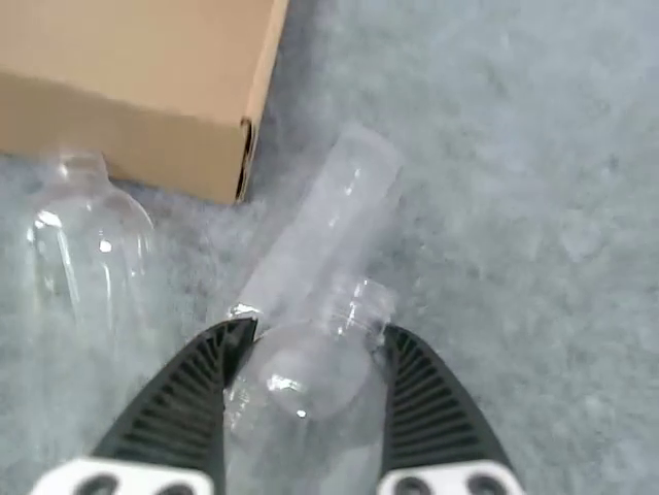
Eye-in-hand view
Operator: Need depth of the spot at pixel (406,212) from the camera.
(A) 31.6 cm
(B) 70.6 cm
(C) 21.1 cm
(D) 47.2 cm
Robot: (C) 21.1 cm
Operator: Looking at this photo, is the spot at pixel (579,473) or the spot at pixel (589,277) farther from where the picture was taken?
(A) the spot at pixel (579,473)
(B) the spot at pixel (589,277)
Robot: (B) the spot at pixel (589,277)
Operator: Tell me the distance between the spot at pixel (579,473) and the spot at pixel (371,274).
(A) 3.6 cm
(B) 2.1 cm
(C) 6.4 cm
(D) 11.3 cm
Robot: (D) 11.3 cm
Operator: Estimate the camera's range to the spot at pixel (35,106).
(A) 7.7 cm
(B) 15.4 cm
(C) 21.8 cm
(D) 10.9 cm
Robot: (B) 15.4 cm
